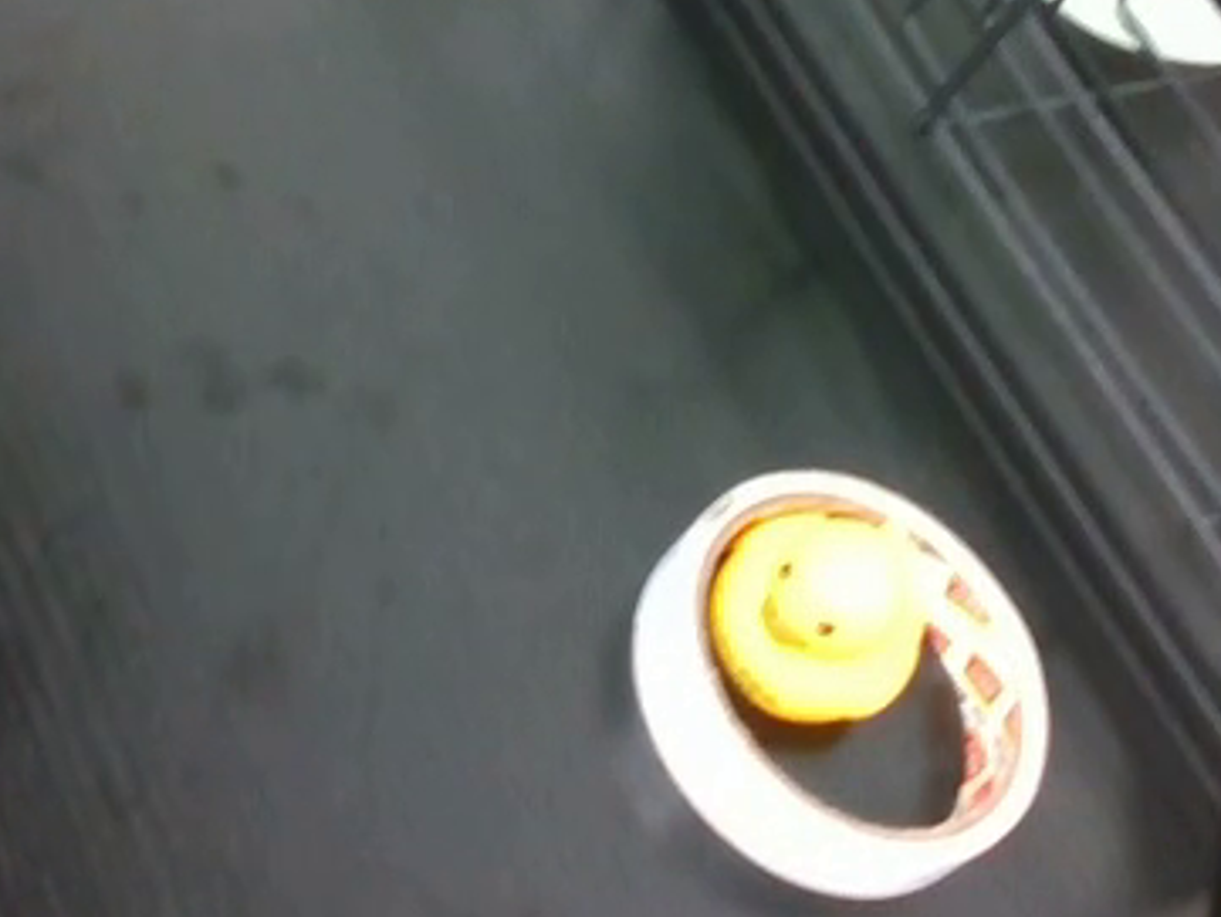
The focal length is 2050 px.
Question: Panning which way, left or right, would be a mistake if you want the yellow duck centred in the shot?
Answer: Left

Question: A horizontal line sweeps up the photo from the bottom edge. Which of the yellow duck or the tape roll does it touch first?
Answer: The tape roll

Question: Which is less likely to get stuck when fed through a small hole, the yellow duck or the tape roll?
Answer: The yellow duck

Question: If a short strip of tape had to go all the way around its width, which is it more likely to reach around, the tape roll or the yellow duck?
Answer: The yellow duck

